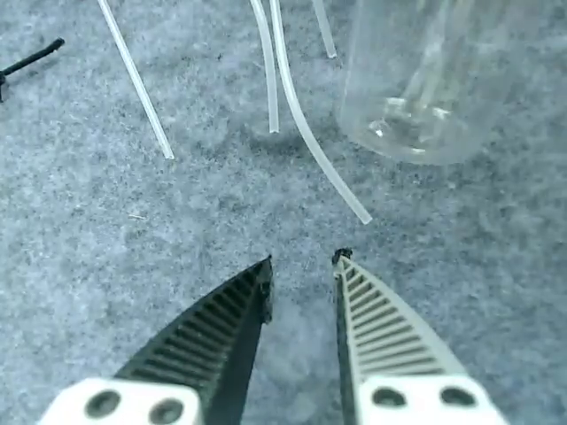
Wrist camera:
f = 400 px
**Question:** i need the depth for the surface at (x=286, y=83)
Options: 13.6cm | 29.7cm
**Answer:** 13.6cm

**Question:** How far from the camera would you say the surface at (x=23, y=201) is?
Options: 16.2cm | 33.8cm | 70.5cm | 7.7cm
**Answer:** 16.2cm

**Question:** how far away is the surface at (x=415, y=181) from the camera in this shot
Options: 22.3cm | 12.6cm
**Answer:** 12.6cm

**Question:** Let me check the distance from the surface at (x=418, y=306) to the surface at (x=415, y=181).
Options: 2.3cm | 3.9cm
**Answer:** 3.9cm

